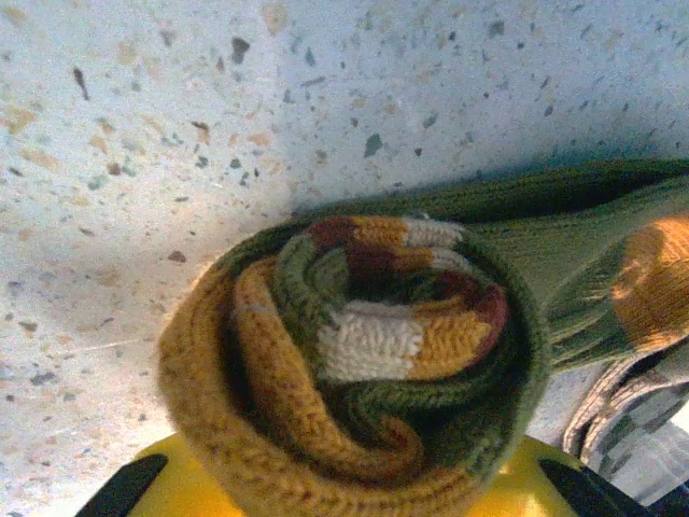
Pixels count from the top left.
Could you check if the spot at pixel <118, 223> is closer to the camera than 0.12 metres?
yes
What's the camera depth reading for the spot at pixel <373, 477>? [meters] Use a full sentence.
The distance between the camera and the spot at pixel <373, 477> comes out to 0.058 metres.
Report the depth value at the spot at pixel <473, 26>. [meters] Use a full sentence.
Relative to the camera, the spot at pixel <473, 26> sits at a depth of 0.070 metres.
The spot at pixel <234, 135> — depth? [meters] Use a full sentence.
The estimated depth of the spot at pixel <234, 135> from the camera is 0.065 metres.
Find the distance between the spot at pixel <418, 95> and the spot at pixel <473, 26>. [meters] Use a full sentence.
The spot at pixel <418, 95> and the spot at pixel <473, 26> are 0.014 metres apart.
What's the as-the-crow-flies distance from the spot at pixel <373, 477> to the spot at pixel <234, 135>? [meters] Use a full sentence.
The segment joining the spot at pixel <373, 477> and the spot at pixel <234, 135> has a length of 0.055 metres.
